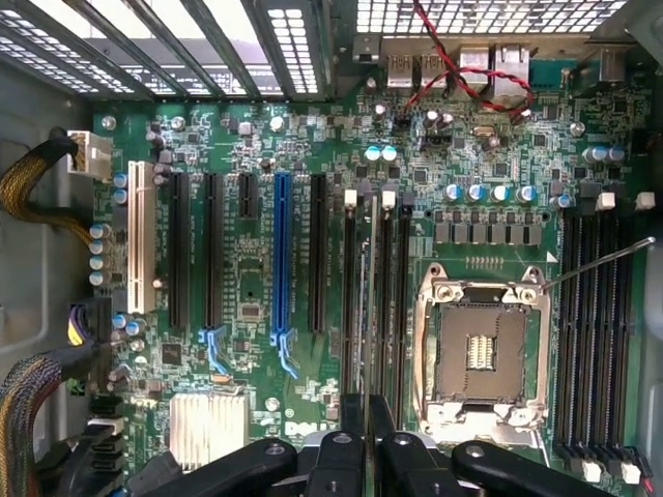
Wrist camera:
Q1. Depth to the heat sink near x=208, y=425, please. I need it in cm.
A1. About 23.6cm.

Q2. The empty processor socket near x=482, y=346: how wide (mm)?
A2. About 48mm.

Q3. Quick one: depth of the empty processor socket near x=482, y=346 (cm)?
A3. About 23.6cm.

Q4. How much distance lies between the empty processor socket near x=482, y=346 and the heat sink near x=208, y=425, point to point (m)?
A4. About 0.165m.

